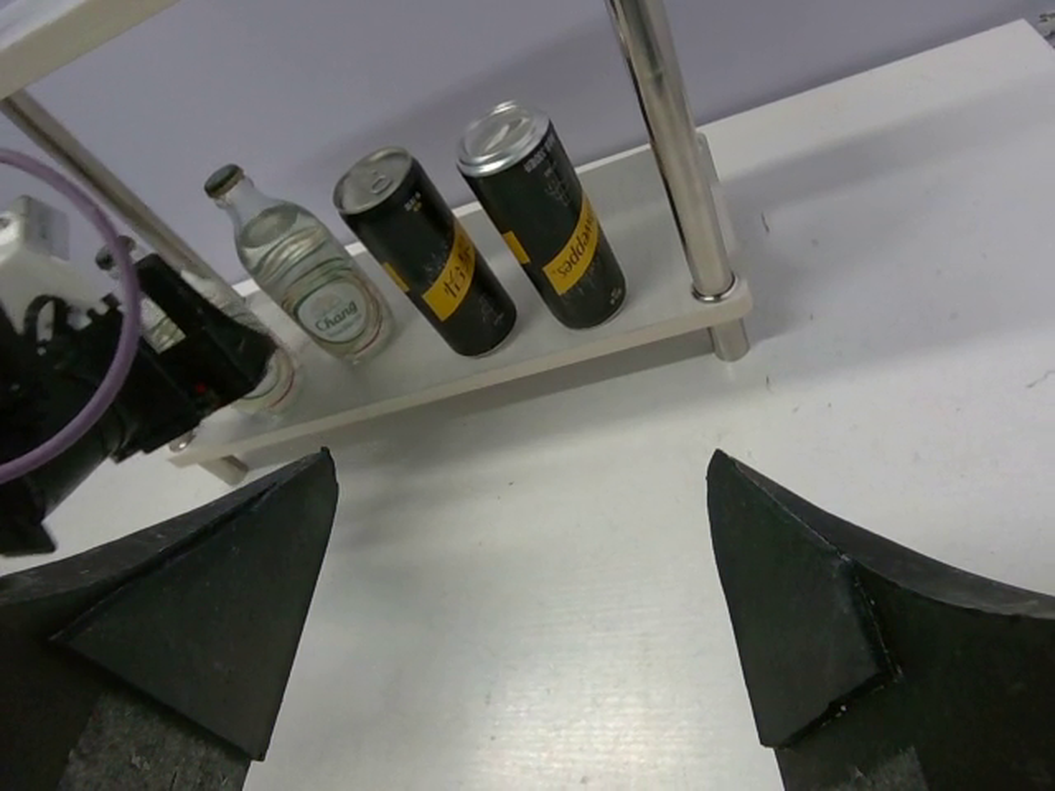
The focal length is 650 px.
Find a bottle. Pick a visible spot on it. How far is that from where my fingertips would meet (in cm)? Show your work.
Where the fingertips would meet: at (517, 472), depth: about 14.9 cm
Bottle: at (305, 282), depth: about 45.3 cm
Ahead = object depth - fingertip depth = 45.3 - 14.9 = 30.4 cm
Right of the fingertips: about -15.9 cm
Down from the fingertips: about -9.5 cm
Straight-line distance = sqrt(ahead^2 + right^2 + down^2) = sqrt(30.4^2 + (-15.9)^2 + (-9.5)^2) = 35.6 cm
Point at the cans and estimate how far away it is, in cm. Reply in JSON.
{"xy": [544, 223], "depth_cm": 36.5}
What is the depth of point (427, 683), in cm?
40.6
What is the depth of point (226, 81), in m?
0.631
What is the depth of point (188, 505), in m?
0.604
